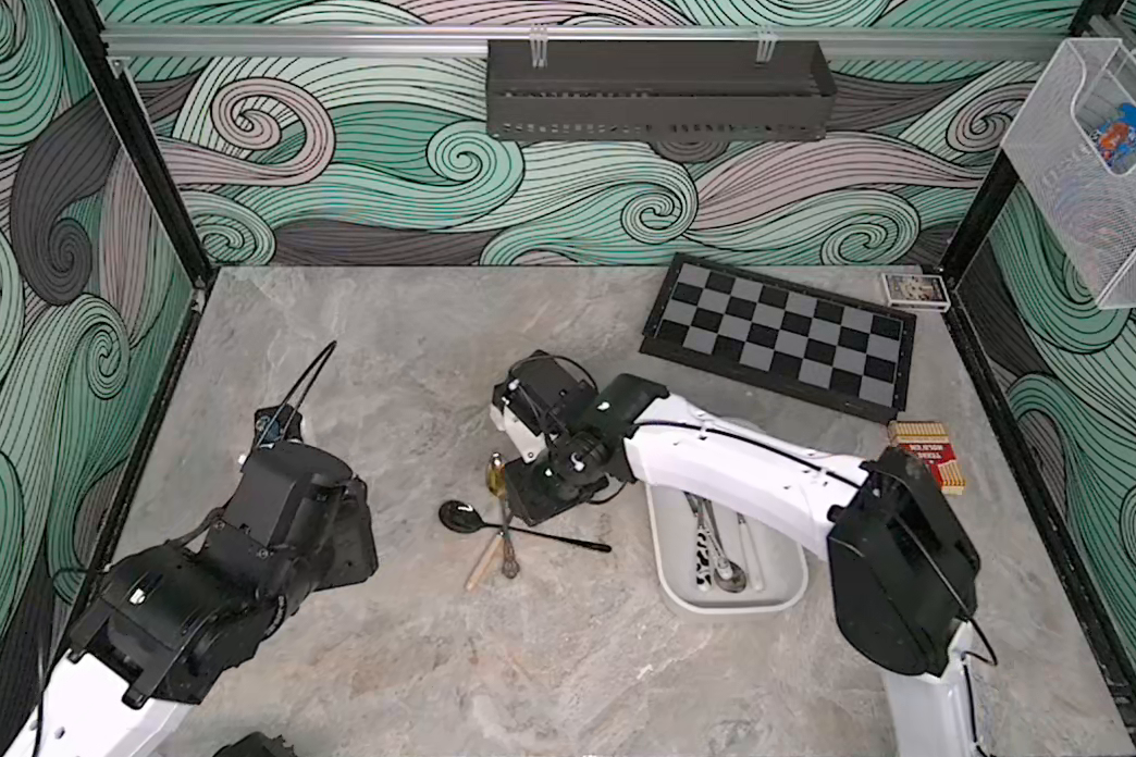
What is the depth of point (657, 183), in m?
1.171
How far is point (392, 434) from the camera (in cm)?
105.0
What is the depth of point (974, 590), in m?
0.549
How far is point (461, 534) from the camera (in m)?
0.947
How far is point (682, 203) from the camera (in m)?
1.200
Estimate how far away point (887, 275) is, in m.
1.219
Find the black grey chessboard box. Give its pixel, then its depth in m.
(735, 322), 1.124 m
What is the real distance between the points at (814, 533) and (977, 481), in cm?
60.8
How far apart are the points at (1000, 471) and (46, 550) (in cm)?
115.6
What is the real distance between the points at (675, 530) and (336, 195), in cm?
68.2
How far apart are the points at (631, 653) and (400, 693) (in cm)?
25.0
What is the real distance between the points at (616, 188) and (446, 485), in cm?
50.2
